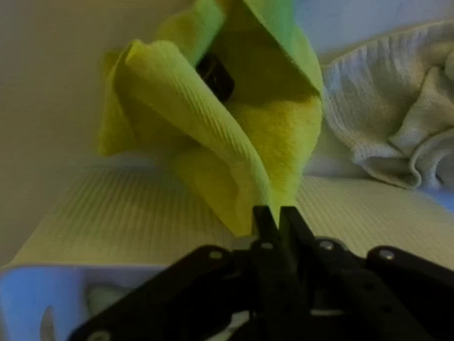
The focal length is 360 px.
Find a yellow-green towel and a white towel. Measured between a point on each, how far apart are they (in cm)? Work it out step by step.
Yellow-green towel: at (235, 144), depth: about 18.9 cm
White towel: at (425, 89), depth: about 32.5 cm
Offset in the image plane: about 19.0 cm
Depth offset = 32.5 - 18.9 = 13.6 cm
Distance = sqrt(offset in the image plane^2 + depth offset^2) = sqrt(19.0^2 + 13.6^2) = 23.4 cm
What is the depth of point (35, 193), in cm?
37.7
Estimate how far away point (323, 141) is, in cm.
36.6
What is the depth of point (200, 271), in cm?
11.0
